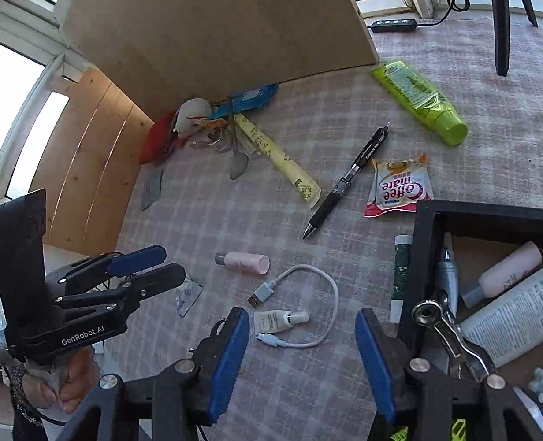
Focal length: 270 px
Q: Figure out the depth difference between point 366,157 and the closer metal clip at 446,328
(a) 12 cm (b) 4 cm (c) 7 cm
A: (a) 12 cm
Q: At what distance from the camera does the black box at 425,236 appear?
(a) 8 cm (b) 15 cm
A: (b) 15 cm
Q: I want to know how far point 144,123 is from the camera.
(a) 63 cm (b) 29 cm (c) 13 cm
A: (a) 63 cm
Q: How far is point 274,406 from where the picture was taken?
(a) 47 cm (b) 99 cm (c) 22 cm
A: (c) 22 cm
Q: Now determine: point 204,430 or point 186,129, which is farther from the camera?
(a) point 204,430 (b) point 186,129
A: (b) point 186,129
